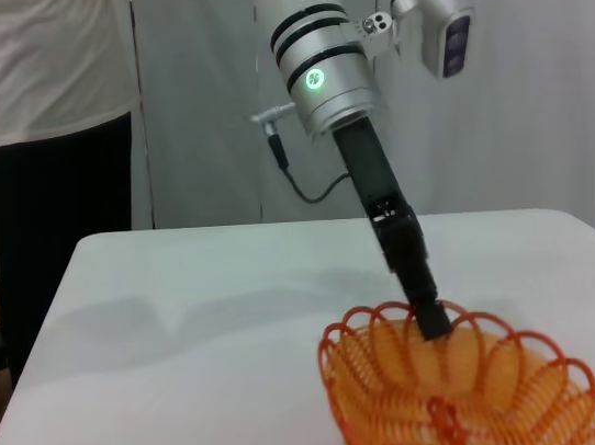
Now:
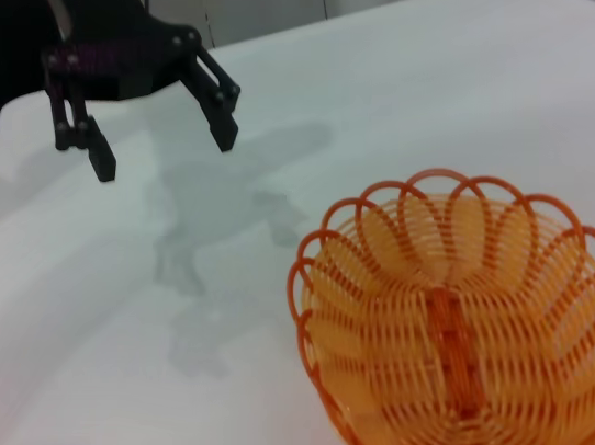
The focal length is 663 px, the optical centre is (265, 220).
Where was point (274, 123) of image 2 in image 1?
[326, 297]
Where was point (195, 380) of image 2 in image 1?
out of view
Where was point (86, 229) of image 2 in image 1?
[142, 361]
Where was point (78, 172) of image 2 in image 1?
[142, 307]
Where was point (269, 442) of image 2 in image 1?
out of view
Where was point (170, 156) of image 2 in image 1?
[227, 308]
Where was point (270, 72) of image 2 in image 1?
[326, 251]
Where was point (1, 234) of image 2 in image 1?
[65, 350]
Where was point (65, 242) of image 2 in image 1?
[122, 370]
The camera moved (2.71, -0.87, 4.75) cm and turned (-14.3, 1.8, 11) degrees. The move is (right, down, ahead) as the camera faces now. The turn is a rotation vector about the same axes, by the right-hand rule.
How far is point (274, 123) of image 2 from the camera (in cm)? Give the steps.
In image 1: (326, 297)
Lens distortion: small
Without the rotation = (326, 297) rotated by (14.3, -1.8, -11) degrees = (303, 121)
Parallax in x = 303 - 274 = 29 px
Pixels from centre = 303 - 265 = 38 px
Depth = (focal length × move right - pixels from centre × move ahead) / parallax = (663 × 2.71 - 38 × 4.75) / 29 = (1796.73 - 180.5) / 29 = 1616.23 / 29 = 55.7 cm
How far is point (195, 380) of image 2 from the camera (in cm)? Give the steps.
In image 1: out of view, so can't triangulate
Estimated depth ≈ 33.2 cm
